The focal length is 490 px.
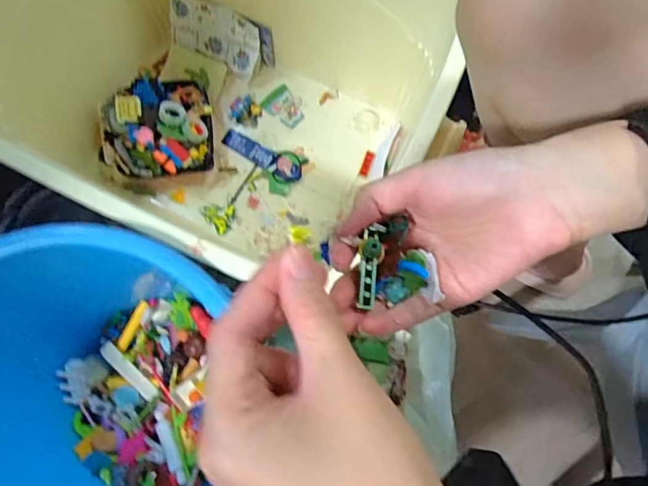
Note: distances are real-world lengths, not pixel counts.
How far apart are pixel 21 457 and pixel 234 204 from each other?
41.3 cm

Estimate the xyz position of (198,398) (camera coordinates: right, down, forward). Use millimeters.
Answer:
(-164, 202, 641)

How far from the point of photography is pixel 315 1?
605 mm

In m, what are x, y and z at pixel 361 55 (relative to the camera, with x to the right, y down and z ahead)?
(0.051, -0.253, 0.662)

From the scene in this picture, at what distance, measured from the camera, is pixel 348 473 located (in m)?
0.164

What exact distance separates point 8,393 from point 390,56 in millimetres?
627

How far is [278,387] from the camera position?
214 millimetres

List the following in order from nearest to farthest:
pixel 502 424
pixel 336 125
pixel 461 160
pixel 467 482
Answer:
pixel 467 482, pixel 461 160, pixel 502 424, pixel 336 125

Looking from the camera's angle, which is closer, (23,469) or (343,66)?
(23,469)

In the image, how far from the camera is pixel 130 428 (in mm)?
646

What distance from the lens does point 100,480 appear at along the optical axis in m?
0.619

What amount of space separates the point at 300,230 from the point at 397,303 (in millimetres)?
445

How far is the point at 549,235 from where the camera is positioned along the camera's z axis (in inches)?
9.64

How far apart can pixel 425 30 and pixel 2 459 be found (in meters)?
0.665

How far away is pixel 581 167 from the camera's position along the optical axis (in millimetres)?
239

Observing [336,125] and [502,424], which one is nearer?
[502,424]

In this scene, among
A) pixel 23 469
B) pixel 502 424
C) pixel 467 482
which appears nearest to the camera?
pixel 467 482

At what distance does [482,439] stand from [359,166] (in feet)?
1.403

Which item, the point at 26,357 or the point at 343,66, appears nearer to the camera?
the point at 26,357

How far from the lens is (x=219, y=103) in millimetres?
780

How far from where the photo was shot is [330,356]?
183mm

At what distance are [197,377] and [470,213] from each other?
0.495 meters

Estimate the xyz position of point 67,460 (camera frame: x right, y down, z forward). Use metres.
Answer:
(-0.316, 0.267, 0.605)
